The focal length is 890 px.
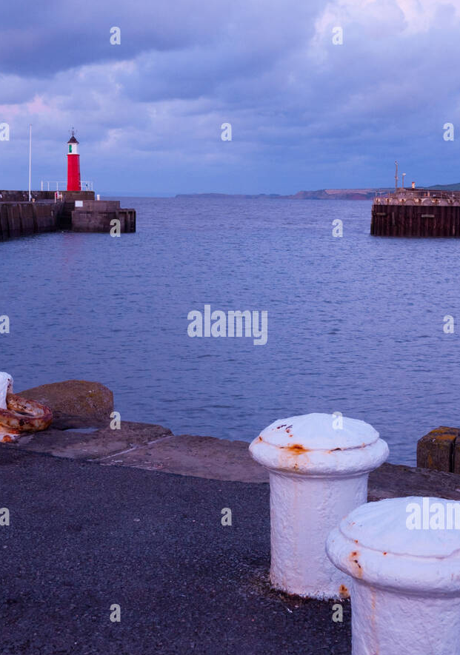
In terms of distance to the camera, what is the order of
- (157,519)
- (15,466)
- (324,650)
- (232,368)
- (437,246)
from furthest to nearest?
(437,246), (232,368), (15,466), (157,519), (324,650)

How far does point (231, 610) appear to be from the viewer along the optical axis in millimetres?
3952

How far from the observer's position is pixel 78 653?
3.56m

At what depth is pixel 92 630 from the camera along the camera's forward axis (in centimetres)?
377

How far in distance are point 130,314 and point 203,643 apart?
28217mm

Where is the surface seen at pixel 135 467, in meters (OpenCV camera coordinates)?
(-0.67, 1.00, 6.27)

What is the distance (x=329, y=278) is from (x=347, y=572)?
45.9m

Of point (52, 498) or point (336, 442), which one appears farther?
point (52, 498)

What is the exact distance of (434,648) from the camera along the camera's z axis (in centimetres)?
285

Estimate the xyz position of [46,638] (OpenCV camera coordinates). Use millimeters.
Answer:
(-777, 1315, 3703)

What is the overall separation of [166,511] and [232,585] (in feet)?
3.82

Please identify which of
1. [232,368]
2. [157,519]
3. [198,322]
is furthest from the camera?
[198,322]

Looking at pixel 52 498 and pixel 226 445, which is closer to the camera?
pixel 52 498

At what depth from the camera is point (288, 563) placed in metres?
4.10

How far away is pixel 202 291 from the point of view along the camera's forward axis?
1593 inches

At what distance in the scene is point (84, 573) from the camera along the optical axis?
440cm

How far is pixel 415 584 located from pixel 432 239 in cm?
7951

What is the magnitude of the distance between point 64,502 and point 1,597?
1379mm

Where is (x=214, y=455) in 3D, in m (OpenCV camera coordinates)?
(-0.12, 0.96, 6.62)

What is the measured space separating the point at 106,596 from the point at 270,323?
26145 millimetres

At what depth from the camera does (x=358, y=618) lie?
3017mm

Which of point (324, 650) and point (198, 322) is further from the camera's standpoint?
point (198, 322)

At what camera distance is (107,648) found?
11.8ft
